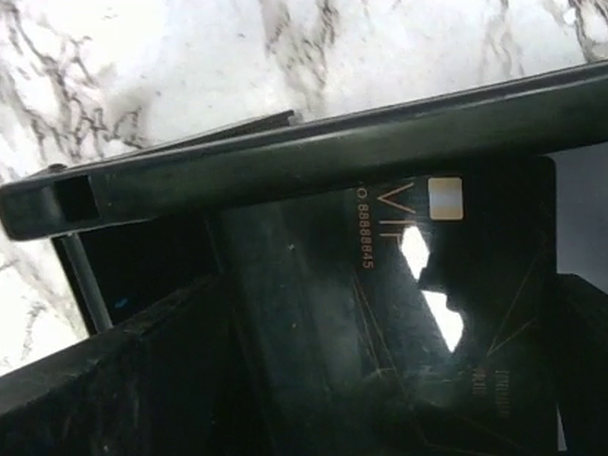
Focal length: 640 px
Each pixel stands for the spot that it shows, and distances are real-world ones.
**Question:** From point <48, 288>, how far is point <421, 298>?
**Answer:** 12.6 centimeters

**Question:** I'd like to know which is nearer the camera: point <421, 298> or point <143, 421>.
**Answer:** point <143, 421>

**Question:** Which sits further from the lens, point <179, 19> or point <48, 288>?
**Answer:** point <48, 288>

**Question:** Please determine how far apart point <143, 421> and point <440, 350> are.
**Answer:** 9.5 centimeters

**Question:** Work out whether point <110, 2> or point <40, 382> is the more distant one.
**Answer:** point <110, 2>

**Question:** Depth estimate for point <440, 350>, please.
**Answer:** 17.7 centimeters

